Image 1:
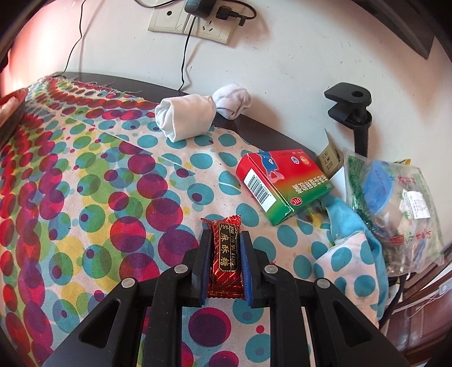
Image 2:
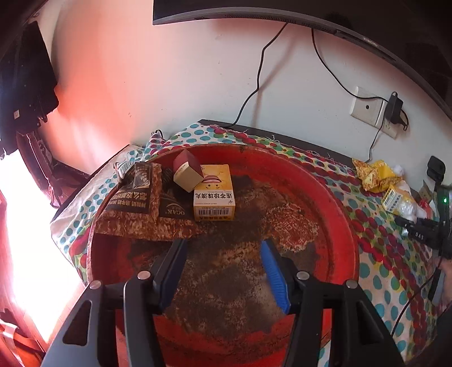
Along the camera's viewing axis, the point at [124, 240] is 18.9 centimetres out.
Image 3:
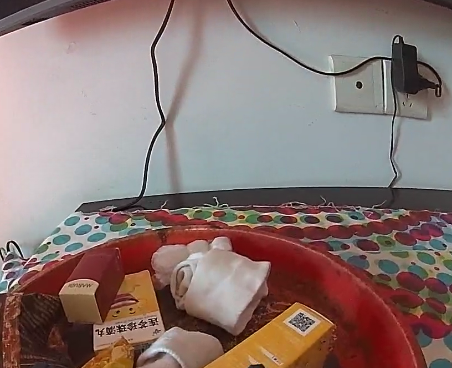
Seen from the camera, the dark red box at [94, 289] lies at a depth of 20.7 centimetres.
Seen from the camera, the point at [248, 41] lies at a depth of 45.5 centimetres.
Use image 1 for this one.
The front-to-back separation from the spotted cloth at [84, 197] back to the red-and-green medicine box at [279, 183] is 4.2 centimetres.
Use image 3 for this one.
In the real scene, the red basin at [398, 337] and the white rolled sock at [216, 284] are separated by 13.9 centimetres, point to point.
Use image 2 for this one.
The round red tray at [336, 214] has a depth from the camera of 20.4 centimetres.
